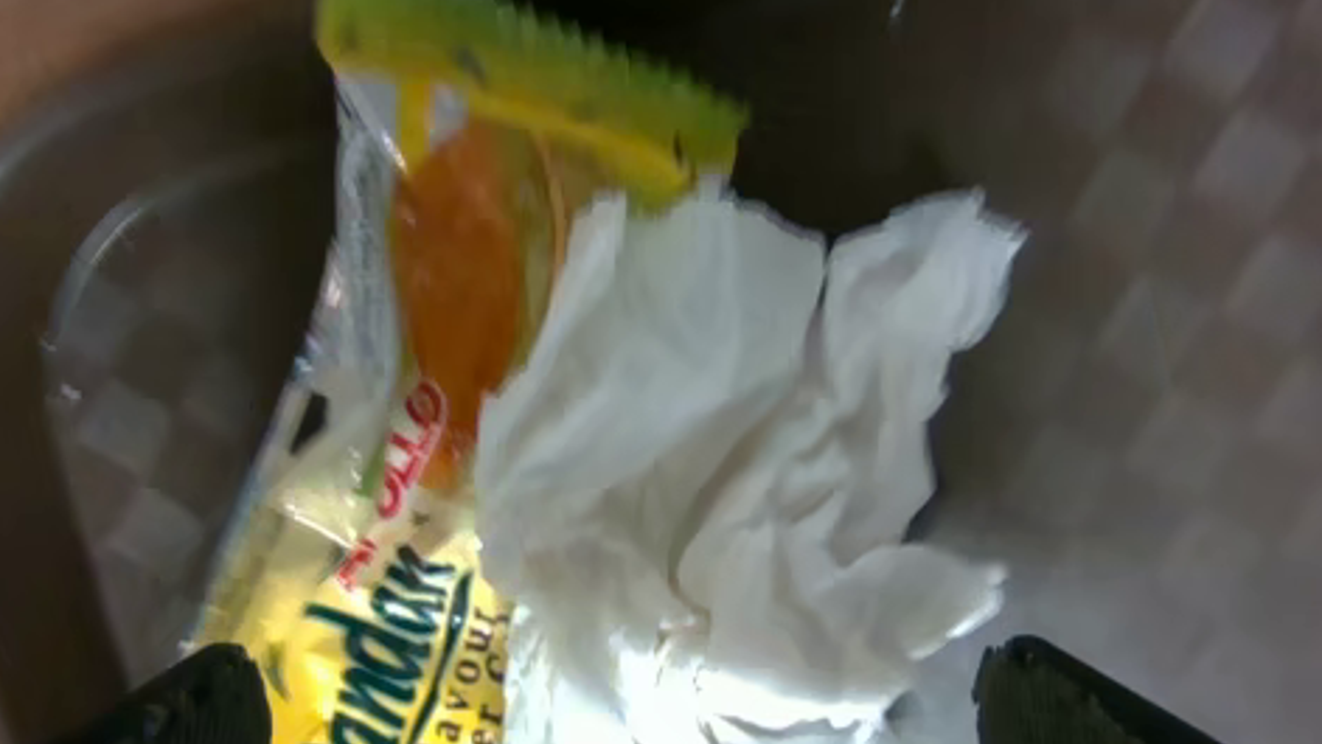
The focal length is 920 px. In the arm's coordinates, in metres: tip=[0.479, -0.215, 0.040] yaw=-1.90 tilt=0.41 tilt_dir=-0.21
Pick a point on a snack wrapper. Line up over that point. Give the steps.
Snack wrapper: at (512, 122)
Going straight down, the gripper lands at: (614, 637)
Offset right in the image ≈ -0.014 m
Offset up in the image ≈ 0.064 m
Image right, in the arm's axes = (cos(yaw), sin(yaw)) = (cos(-1.90), sin(-1.90)) = (-0.323, -0.946)
Image up, in the arm's axes = (-sin(yaw), cos(yaw)) = (0.946, -0.323)
Move = offset right * image right + offset up * image up = -0.014 * (-0.323, -0.946) + 0.064 * (0.946, -0.323) = (0.065, -0.007) m
Goal = tip + move = (0.479, -0.215) + (0.065, -0.007) = (0.544, -0.222) m
Length of the move = sqrt(0.065^2 + (-0.007)^2) = 0.065 m
Lined up to begin with (within 0.02 m)? 0.065 >= 0.02, so no
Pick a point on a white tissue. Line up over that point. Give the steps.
White tissue: at (705, 478)
Going straight down, the gripper lands at: (614, 637)
Offset right in the image ≈ 0.011 m
Offset up in the image ≈ 0.021 m
Image right, in the arm's axes = (cos(yaw), sin(yaw)) = (cos(-1.90), sin(-1.90)) = (-0.323, -0.946)
Image up, in the arm's axes = (-sin(yaw), cos(yaw)) = (0.946, -0.323)
Move = offset right * image right + offset up * image up = 0.011 * (-0.323, -0.946) + 0.021 * (0.946, -0.323) = (0.016, -0.017) m
Goal = tip + move = (0.479, -0.215) + (0.016, -0.017) = (0.495, -0.232) m
Length of the move = sqrt(0.016^2 + (-0.017)^2) = 0.023 m
Lined up to begin with (within 0.02 m)? 0.023 >= 0.02, so no
